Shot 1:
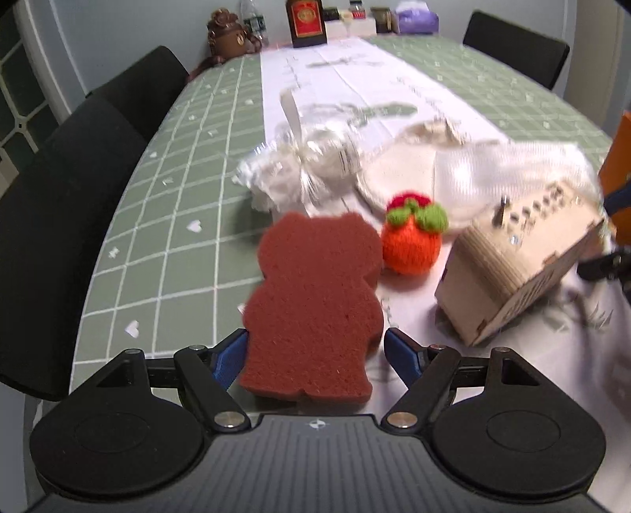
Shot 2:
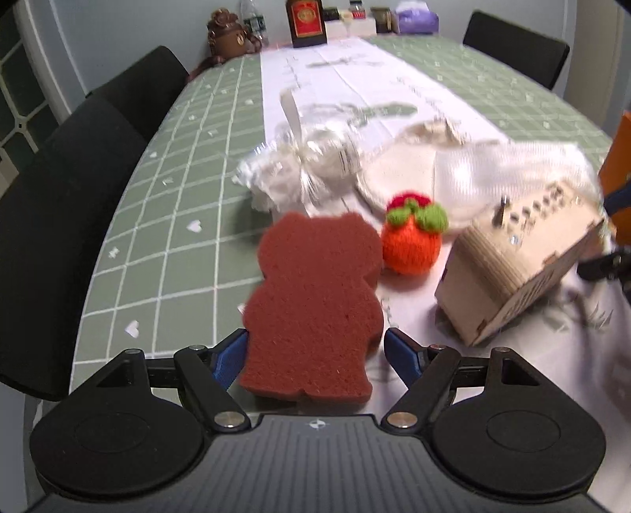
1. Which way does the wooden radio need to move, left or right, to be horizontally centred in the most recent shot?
left
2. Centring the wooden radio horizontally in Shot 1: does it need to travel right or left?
left
